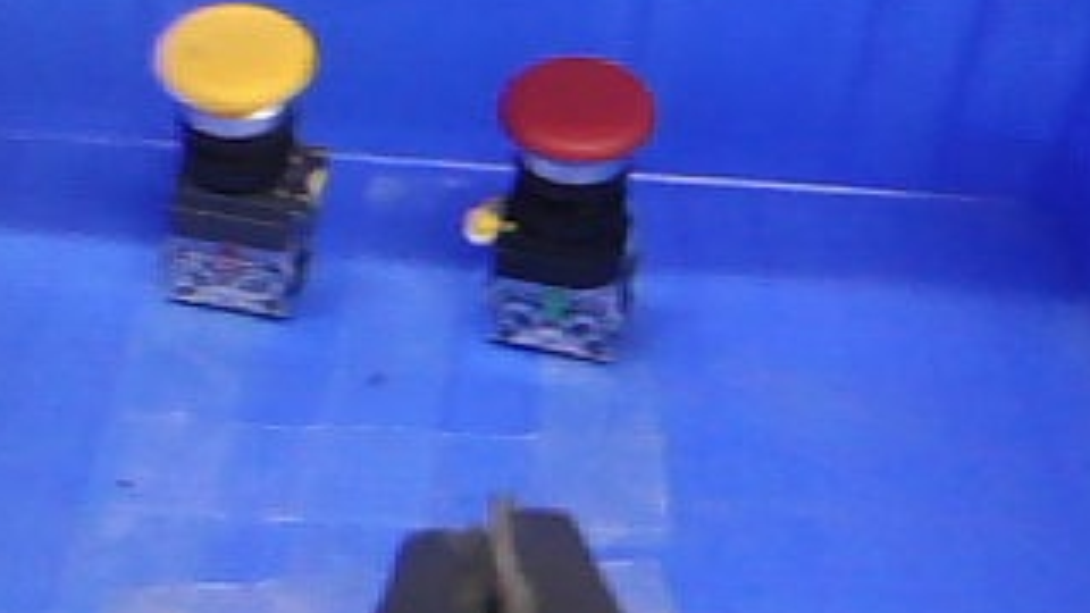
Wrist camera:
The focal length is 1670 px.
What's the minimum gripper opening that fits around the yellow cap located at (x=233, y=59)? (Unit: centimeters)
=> I'd estimate 3.8 centimeters.
